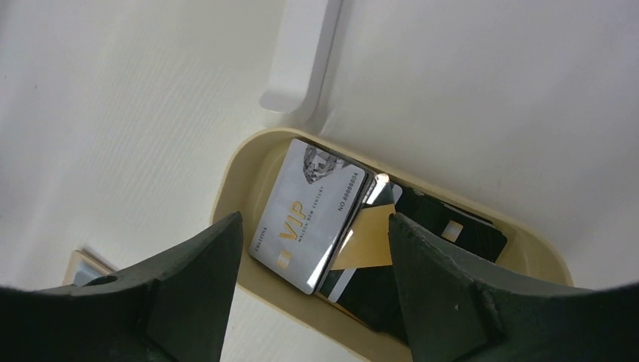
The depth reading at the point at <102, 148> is 28.0 cm.
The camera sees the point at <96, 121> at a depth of 28.1 cm.
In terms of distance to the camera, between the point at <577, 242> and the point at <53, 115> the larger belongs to the point at <53, 115>.
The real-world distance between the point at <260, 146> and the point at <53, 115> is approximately 23.2 cm.
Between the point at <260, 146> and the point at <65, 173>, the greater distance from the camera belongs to the point at <65, 173>.
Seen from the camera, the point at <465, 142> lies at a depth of 19.3 cm.
